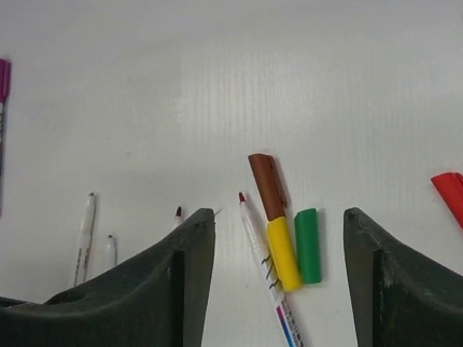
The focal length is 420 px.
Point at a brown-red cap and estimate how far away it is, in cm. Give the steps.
Position in the image: (264, 167)
Endpoints: (259, 153), (279, 216)
Size in pixels = sqrt((279 - 259)^2 + (216 - 153)^2) = 66 px
Actual size: about 4.0 cm
Depth = focal length * actual size / size in pixels = 420 * 4.0 / 66 = 25.5 cm
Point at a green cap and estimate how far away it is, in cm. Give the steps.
Position in the image: (307, 218)
Endpoints: (305, 211), (310, 283)
Size in pixels = sqrt((310 - 305)^2 + (283 - 211)^2) = 72 px
Actual size: about 4.0 cm
Depth = focal length * actual size / size in pixels = 420 * 4.0 / 72 = 23.3 cm
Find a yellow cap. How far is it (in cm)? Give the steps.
Position in the image: (278, 231)
Endpoints: (274, 219), (292, 289)
Size in pixels = sqrt((292 - 274)^2 + (289 - 219)^2) = 72 px
Actual size: about 4.1 cm
Depth = focal length * actual size / size in pixels = 420 * 4.1 / 72 = 23.9 cm
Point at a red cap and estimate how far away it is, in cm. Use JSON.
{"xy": [452, 188], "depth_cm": 21.2}
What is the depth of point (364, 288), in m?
0.110
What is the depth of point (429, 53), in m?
0.232
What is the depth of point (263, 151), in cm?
26.5
